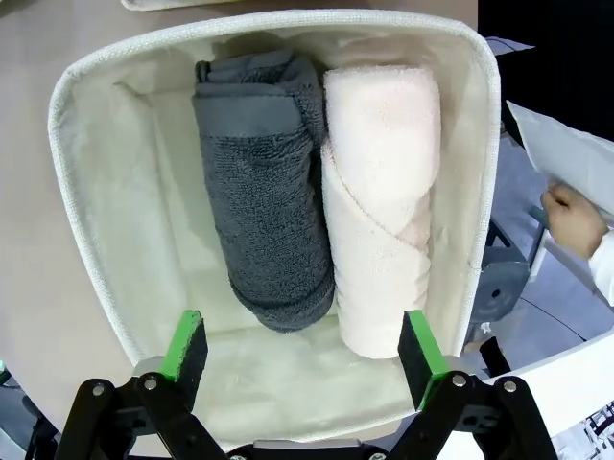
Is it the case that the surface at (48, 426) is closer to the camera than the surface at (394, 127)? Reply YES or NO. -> NO
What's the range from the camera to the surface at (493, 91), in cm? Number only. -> 14.4
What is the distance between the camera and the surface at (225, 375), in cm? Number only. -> 29.1
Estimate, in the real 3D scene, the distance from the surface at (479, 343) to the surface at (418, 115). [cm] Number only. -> 191.4
